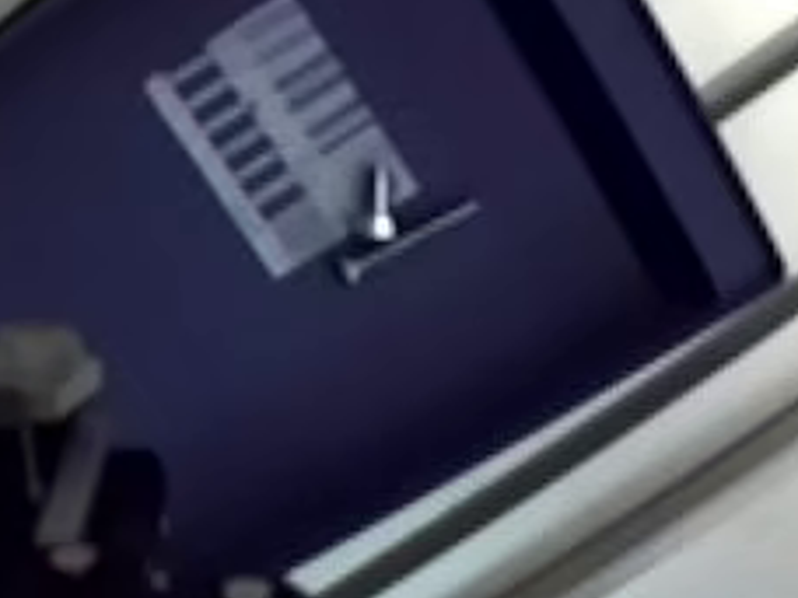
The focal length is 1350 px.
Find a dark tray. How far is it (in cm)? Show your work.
Location: (376, 19)
Edge pixels: (42, 6), (365, 522)
Apparent size = √((365 - 42)² + (522 - 6)²) = 609 px
Real size ≈ 12.8 cm
Depth = focal length × real size / apparent size = 1350 × 12.8 / 609 = 28.4 cm
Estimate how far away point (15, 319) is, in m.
0.29
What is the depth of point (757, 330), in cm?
29.8
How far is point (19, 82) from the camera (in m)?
0.27
